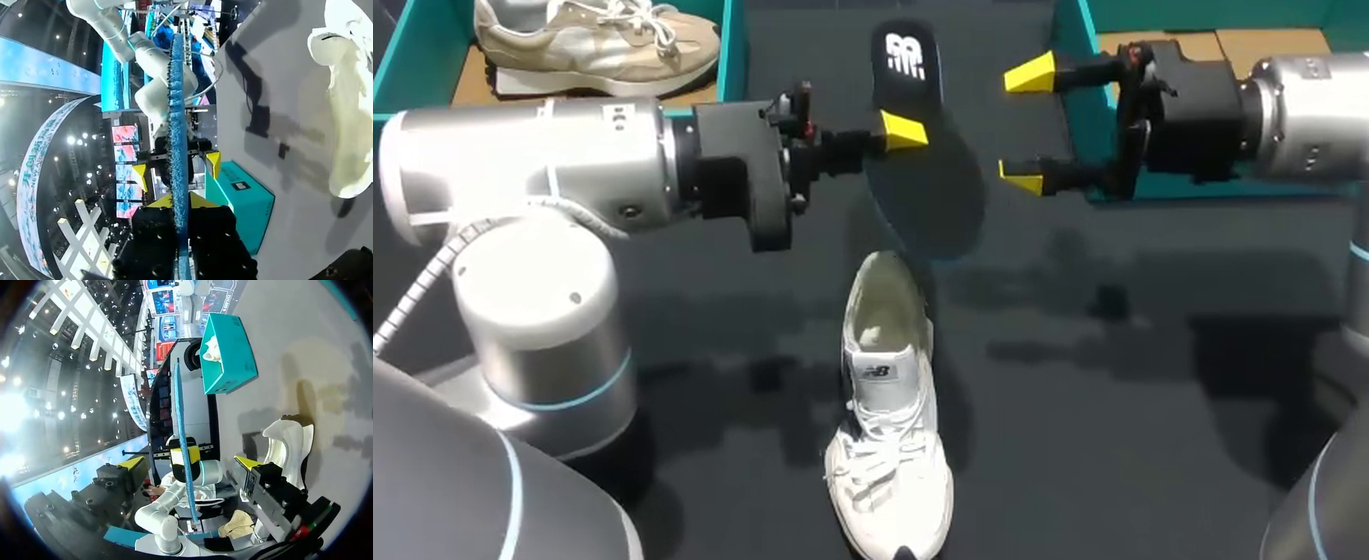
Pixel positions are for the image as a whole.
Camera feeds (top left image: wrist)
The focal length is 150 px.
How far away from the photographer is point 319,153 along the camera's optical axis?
22.0 cm

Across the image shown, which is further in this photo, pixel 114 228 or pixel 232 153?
pixel 114 228

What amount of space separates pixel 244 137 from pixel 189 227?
22.44 inches

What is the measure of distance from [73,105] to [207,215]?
18.437ft

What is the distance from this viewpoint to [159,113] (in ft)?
1.295

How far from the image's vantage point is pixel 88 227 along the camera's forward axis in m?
4.095

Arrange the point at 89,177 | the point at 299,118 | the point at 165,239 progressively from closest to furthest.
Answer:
the point at 165,239 → the point at 299,118 → the point at 89,177

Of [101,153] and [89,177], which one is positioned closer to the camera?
[89,177]

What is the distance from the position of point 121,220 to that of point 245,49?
27.032 feet

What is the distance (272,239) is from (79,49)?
6302mm

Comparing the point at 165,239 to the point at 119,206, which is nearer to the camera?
the point at 165,239

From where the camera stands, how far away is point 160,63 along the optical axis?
0.401 meters

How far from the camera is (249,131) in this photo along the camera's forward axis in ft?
1.781

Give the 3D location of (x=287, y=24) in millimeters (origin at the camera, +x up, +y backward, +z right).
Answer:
(284, -229, 249)

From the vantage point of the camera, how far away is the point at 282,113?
33.9cm

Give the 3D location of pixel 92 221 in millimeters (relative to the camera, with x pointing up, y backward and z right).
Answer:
(-3164, -4472, -3648)

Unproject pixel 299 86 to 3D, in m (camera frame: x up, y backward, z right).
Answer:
(0.122, -0.260, 0.256)

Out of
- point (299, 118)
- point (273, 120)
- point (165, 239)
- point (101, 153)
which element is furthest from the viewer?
point (101, 153)

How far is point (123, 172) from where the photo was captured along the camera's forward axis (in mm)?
6467

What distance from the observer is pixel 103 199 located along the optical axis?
583.0cm

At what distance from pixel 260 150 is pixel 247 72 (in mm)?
293

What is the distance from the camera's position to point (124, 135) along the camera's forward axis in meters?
6.313

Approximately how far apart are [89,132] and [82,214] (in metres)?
3.203
